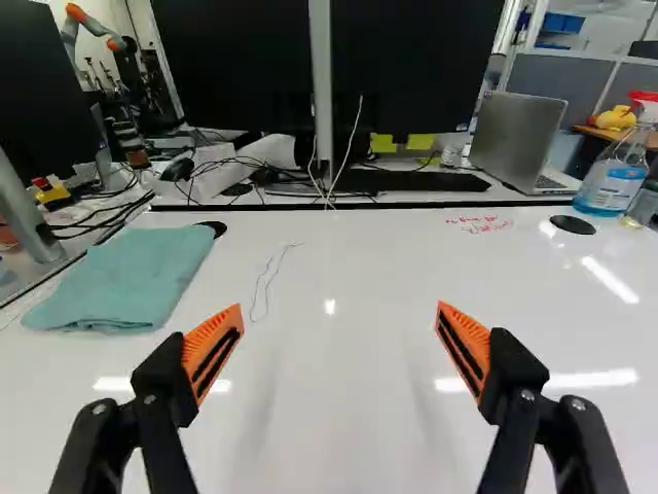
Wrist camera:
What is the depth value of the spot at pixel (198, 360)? 12.6 centimetres
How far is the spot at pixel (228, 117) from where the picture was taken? 65.8 centimetres
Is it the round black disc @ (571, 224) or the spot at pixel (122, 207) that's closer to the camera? the round black disc @ (571, 224)
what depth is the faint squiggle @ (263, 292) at 38.2 centimetres
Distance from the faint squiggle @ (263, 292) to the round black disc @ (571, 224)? 68.3 centimetres
